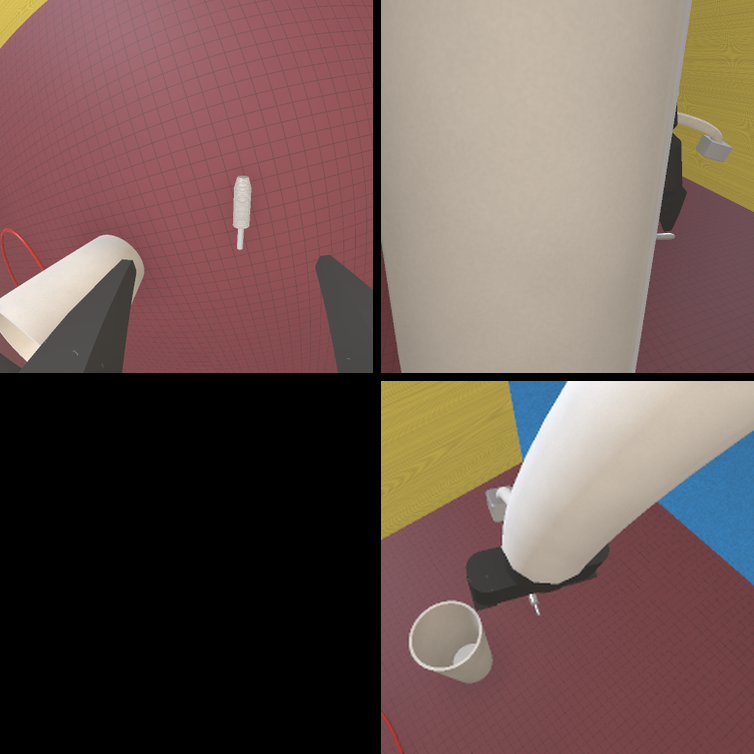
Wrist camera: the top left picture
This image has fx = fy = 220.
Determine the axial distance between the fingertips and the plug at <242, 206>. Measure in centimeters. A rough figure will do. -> 4 cm
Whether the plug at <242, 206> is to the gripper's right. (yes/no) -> Yes
